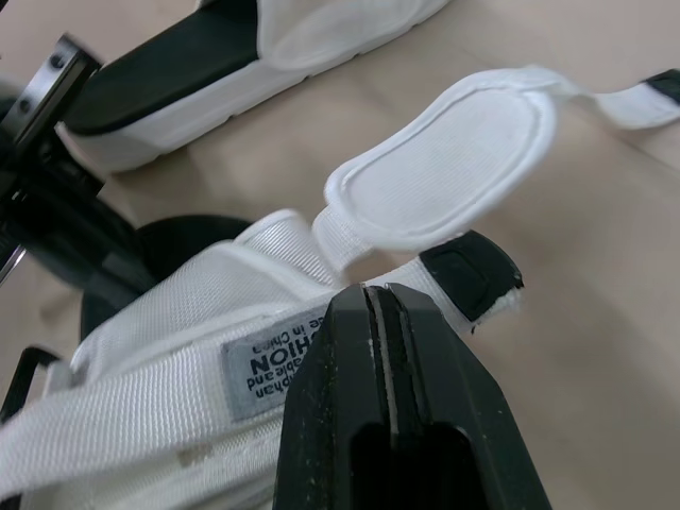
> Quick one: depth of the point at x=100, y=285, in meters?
0.164 meters.
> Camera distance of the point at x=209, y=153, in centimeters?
23.0 centimeters.
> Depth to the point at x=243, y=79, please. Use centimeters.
22.0 centimeters.
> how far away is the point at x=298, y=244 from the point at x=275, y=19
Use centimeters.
13.2 centimeters.
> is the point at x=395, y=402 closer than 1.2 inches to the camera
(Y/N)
N.
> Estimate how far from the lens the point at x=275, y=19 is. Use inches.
8.0 inches.
